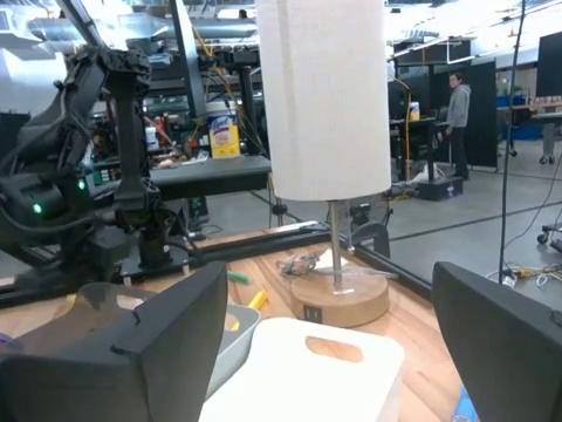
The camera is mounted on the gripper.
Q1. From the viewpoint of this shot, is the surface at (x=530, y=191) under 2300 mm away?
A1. nope

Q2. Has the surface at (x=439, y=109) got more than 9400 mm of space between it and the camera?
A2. nope

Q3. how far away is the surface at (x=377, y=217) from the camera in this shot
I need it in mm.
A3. 3173 mm

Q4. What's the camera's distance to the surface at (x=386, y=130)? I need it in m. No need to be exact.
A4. 0.44 m

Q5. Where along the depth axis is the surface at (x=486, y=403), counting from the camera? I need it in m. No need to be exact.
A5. 0.08 m

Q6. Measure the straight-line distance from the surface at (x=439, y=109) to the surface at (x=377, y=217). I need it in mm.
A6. 2503 mm

